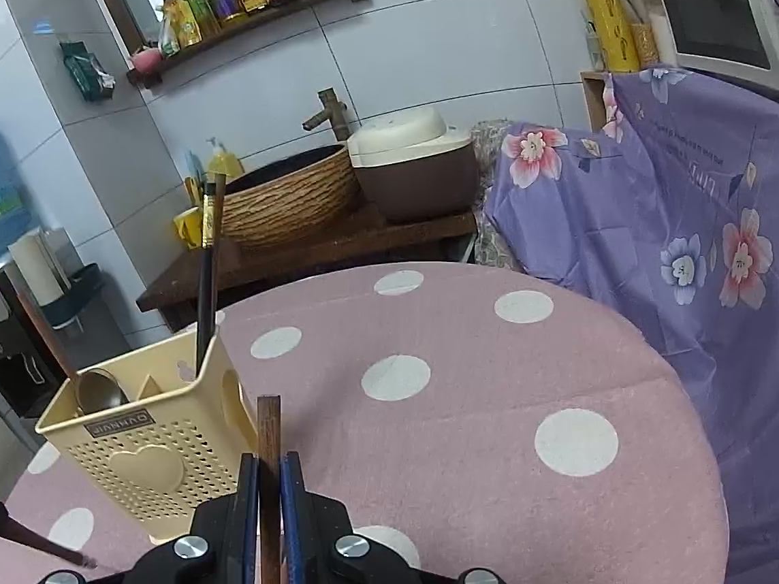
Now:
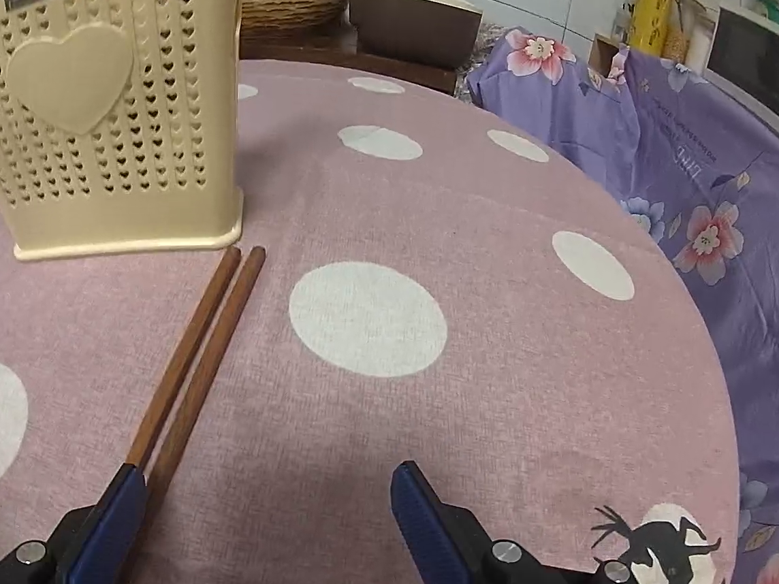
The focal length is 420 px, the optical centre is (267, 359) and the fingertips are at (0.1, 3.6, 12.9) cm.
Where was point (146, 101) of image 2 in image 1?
[200, 475]
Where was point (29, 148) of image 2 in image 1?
[141, 496]
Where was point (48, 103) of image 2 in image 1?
[142, 479]
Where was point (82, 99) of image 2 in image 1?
[163, 477]
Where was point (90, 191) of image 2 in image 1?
[187, 513]
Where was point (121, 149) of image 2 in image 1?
[197, 495]
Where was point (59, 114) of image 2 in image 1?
[152, 483]
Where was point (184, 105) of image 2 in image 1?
[222, 473]
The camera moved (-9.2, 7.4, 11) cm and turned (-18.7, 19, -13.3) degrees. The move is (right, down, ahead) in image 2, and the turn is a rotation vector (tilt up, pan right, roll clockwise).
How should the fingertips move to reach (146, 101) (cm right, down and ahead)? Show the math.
In image 1: (200, 475)
Lens distortion: too large to triangulate
Depth by eye ≈ 14.3 cm
Right of the camera ≈ -5.0 cm
Down from the camera ≈ -10.5 cm
From the fingertips = (right, down, depth) - fingertips = (-5.0, -10.5, 14.3) - (0.1, 3.6, 12.9) = (-5.1, -14.1, 1.4) cm
Between the fingers? no
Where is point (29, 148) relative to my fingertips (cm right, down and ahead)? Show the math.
In image 1: (141, 496)
Lens distortion: too large to triangulate
Depth by eye ≈ 15.3 cm
Right of the camera ≈ -11.0 cm
Down from the camera ≈ -9.7 cm
From the fingertips = (right, down, depth) - fingertips = (-11.0, -9.7, 15.3) - (0.1, 3.6, 12.9) = (-11.1, -13.3, 2.4) cm
Between the fingers? no
